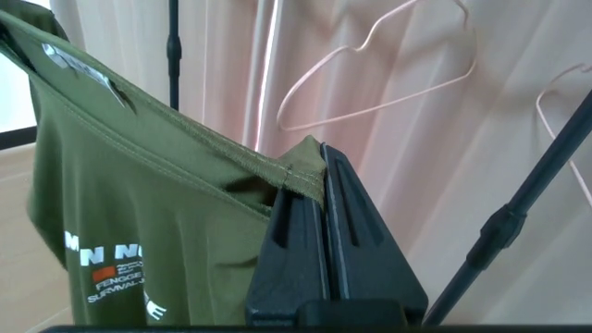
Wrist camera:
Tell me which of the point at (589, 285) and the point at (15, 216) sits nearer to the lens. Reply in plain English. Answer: That's the point at (589, 285).
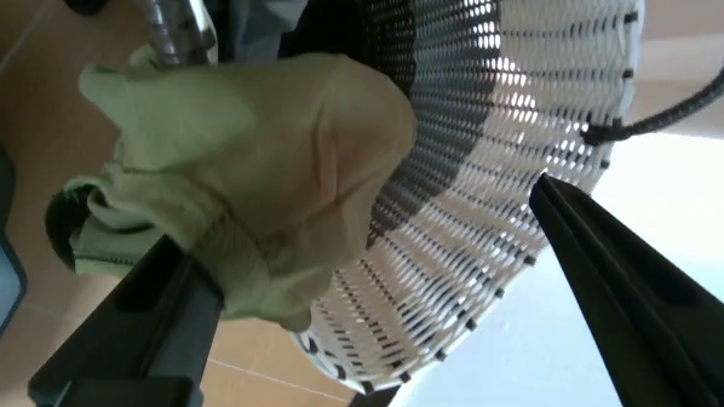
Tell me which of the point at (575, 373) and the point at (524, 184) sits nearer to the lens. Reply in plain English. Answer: That's the point at (524, 184).
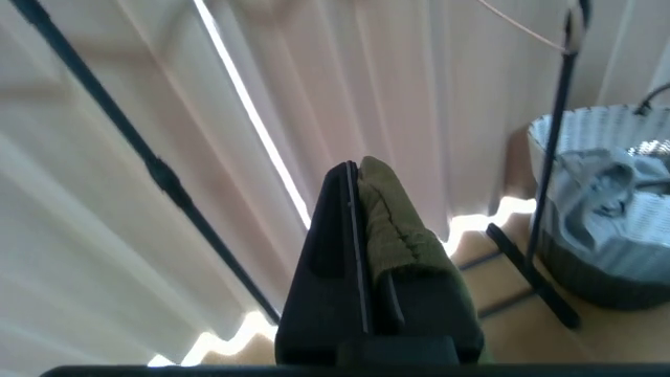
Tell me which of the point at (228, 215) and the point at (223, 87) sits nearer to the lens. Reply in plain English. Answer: That's the point at (223, 87).
